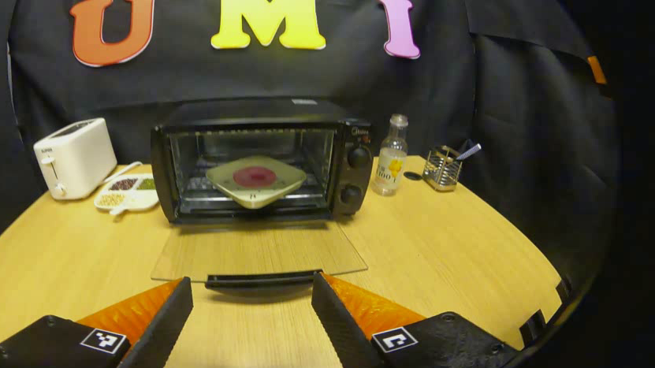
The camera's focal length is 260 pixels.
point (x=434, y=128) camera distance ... 91.7 centimeters
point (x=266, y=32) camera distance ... 58.3 centimeters
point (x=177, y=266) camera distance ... 29.4 centimeters
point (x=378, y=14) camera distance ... 65.0 centimeters
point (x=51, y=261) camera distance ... 20.1 centimeters
